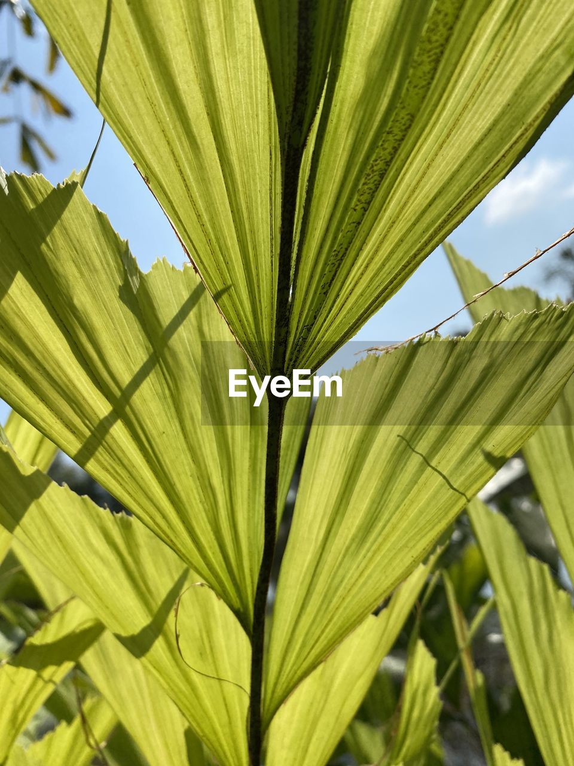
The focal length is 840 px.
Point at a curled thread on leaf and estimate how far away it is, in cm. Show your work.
Position in the image: (180, 646)
Opposite edges: (180, 594), (249, 697)
Span in pixels = √((249 − 180)² + (697 − 594)²) = 124 px
Physical span ≈ 6.0 cm
Distance = focal length × physical span / span in pixels = 840 × 6.0 / 124 = 40.6 cm
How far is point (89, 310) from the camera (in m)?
0.334
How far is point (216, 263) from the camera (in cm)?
31.9
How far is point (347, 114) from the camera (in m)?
0.288
